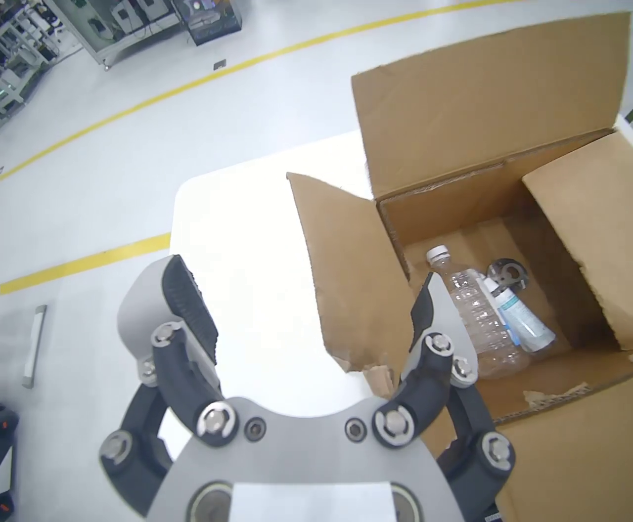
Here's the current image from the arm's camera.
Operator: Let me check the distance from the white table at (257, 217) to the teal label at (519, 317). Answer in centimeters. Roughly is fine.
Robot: It comes to 46cm.
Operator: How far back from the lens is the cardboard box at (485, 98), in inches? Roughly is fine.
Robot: Estimated at 9in.
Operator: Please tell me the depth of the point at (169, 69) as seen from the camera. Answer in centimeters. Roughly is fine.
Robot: 202cm or so.
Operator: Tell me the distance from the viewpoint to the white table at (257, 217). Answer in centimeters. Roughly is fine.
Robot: It's roughly 49cm from the lens.
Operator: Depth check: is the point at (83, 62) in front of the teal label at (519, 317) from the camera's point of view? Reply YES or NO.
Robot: NO
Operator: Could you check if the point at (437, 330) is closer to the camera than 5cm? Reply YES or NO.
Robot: NO
